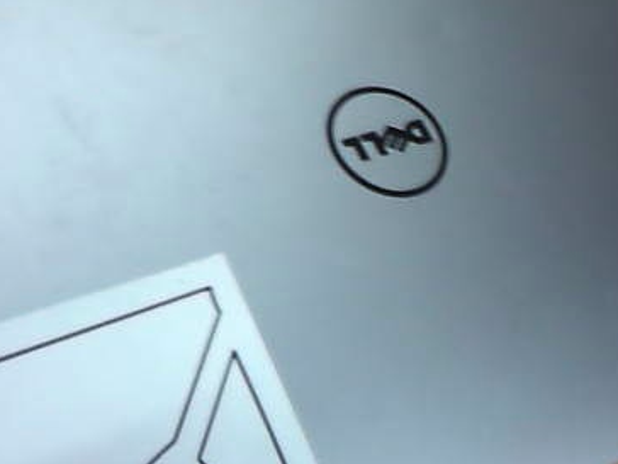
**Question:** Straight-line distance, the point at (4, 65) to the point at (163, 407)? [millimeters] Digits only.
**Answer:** 102

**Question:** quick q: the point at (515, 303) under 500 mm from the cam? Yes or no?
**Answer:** Yes.

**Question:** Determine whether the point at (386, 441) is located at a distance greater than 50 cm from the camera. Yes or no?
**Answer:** No.

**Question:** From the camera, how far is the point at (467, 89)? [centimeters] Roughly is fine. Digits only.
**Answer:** 26

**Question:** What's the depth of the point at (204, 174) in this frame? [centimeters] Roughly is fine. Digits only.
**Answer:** 22

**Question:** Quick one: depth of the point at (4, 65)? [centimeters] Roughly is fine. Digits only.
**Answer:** 22

